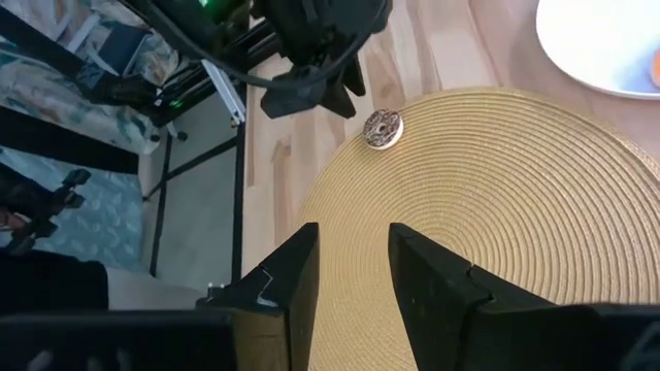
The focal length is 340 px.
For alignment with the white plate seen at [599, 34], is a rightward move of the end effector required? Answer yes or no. yes
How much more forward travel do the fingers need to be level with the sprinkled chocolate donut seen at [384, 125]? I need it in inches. 11.3 inches
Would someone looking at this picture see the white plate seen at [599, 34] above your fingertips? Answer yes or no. yes
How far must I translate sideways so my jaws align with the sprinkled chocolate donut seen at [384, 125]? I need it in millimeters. 53 millimeters to the right
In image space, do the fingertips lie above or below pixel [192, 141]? below
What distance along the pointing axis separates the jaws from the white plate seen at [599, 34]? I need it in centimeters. 23.3 centimeters
